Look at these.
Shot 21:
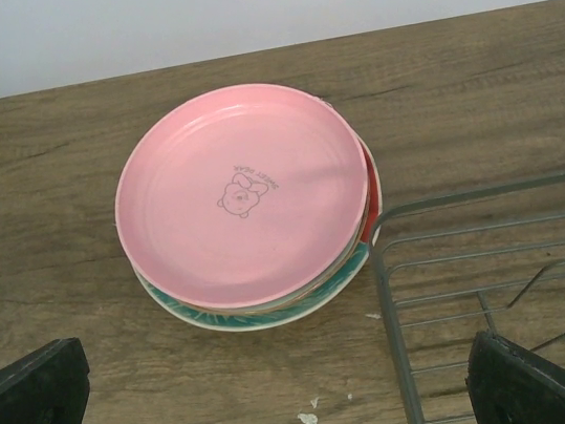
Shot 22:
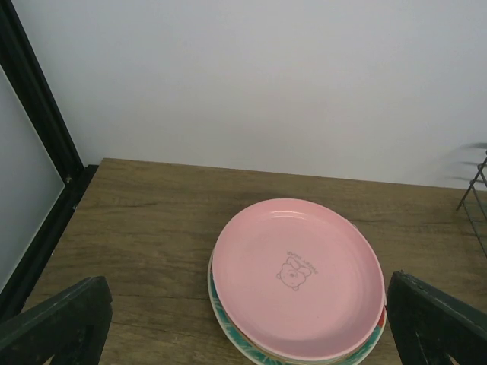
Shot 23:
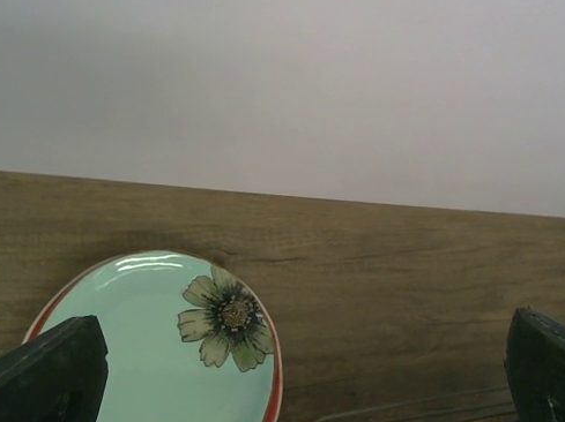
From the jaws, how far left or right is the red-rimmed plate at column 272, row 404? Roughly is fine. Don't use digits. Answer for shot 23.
three centimetres to the left
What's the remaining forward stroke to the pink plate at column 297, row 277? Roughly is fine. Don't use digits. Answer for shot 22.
twenty-one centimetres
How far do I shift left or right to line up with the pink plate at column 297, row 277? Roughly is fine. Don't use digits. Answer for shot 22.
six centimetres to the right
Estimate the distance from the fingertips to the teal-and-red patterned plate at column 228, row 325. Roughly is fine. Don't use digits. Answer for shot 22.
twenty-five centimetres
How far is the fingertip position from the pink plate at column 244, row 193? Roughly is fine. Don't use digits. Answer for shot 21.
twenty-five centimetres
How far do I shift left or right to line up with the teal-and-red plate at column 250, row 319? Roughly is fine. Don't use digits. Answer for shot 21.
two centimetres to the left
